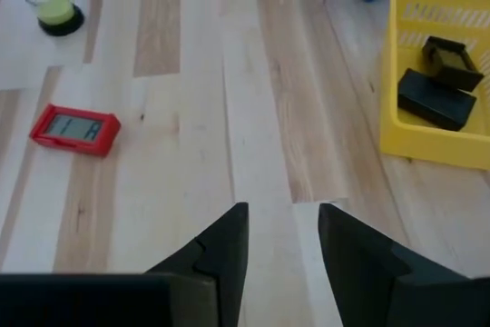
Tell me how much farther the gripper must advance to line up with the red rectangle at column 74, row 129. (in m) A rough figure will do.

about 0.15 m

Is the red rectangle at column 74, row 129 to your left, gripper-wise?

yes

